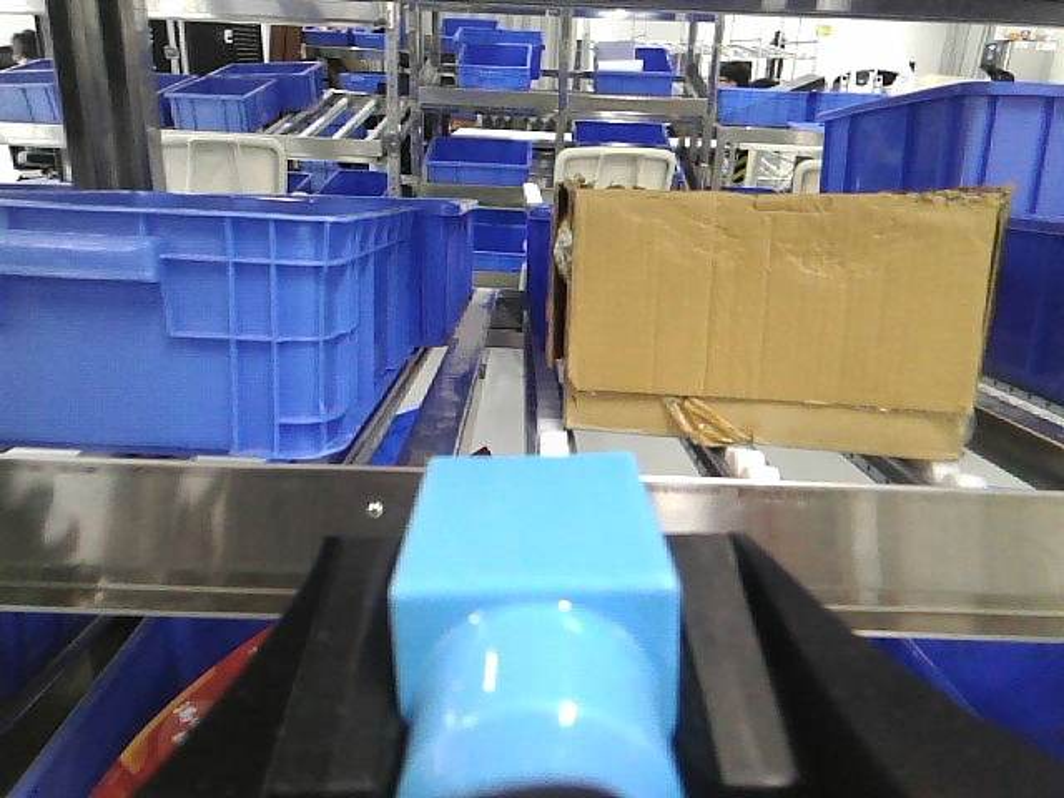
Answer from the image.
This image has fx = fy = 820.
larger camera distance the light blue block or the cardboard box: The cardboard box.
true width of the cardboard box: 185 millimetres.
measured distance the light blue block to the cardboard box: 541 millimetres.
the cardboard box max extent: 339 millimetres.
